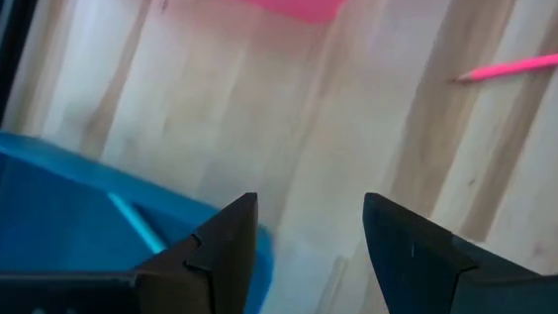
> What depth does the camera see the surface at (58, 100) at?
10.7 in.
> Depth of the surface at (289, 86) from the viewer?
9.8 in.
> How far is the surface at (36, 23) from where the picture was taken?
10.7 in.
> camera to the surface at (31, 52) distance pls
10.8 in.
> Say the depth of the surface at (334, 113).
9.7 in.
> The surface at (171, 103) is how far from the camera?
10.3 in.
